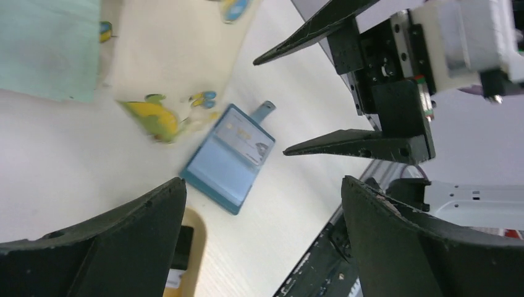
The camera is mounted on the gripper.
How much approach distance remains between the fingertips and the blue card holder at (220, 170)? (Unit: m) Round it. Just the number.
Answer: 0.15
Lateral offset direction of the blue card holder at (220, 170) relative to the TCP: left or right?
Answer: left
